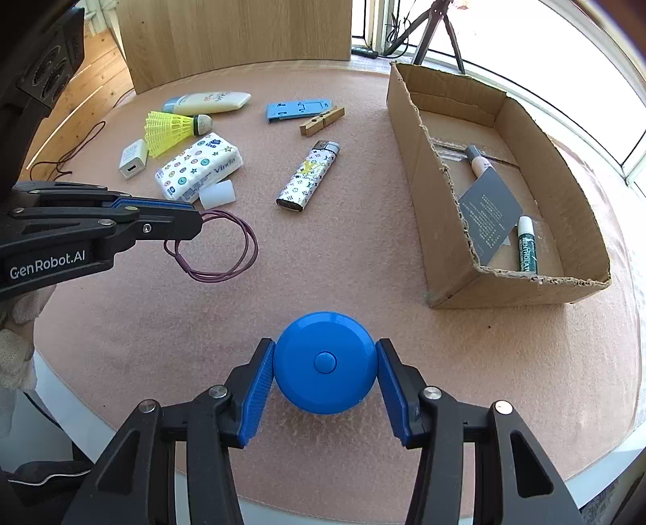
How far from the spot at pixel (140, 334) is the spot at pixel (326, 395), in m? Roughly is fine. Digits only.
0.15

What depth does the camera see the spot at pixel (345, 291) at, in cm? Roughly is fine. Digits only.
16

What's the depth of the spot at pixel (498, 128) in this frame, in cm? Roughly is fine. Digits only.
22

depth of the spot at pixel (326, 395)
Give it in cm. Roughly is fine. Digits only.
10

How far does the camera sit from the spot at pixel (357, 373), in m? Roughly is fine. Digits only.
0.10

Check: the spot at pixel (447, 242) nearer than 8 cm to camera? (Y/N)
N

